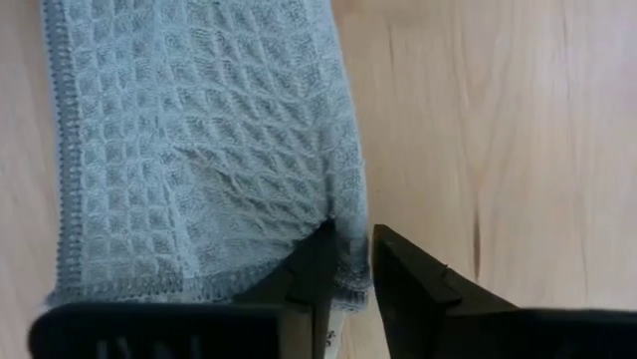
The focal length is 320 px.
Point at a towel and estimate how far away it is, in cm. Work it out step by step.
Position in the image: (211, 159)
Opposite edges: (59, 155), (360, 155)
Apparent size = 360 − 59 = 301 px
True size ≈ 9.0 cm
Depth = focal length × true size / apparent size = 320 × 9.0 / 301 = 9.6 cm
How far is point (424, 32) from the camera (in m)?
0.101
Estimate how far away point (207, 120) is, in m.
0.097
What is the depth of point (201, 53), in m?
0.096
